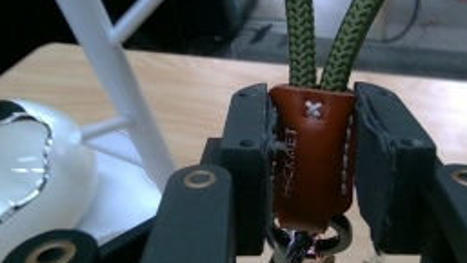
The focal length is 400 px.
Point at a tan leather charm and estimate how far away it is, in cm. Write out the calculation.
Position in the image: (315, 111)
Opposite edges: (312, 89), (312, 231)
Span in pixels = 231 - 89 = 142 px
True span ≈ 3.5 cm
Distance = focal length × true span / span in pixels = 400 × 3.5 / 142 = 9.9 cm
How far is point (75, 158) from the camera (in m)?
0.305
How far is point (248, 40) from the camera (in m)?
1.727
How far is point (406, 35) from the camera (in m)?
1.595
